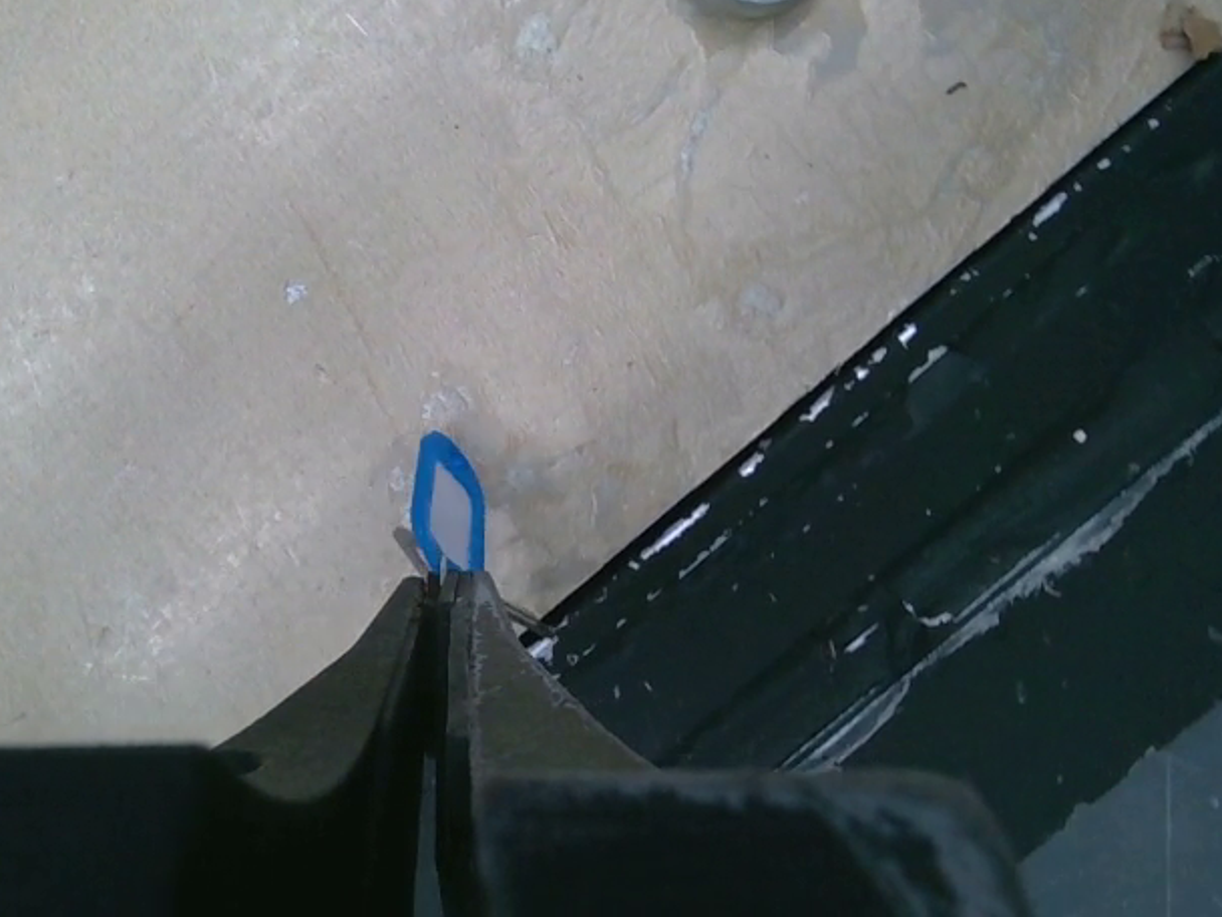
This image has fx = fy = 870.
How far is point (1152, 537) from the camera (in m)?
0.196
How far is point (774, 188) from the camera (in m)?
0.202
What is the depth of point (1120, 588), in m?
0.197
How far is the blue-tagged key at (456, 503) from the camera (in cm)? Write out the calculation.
Actual span: about 1.7 cm
Edge pixels: (413, 503), (485, 503)
Span in pixels = 485 - 413 = 72 px
Depth = focal length * actual span / span in pixels = 870 * 1.7 / 72 = 20.5 cm
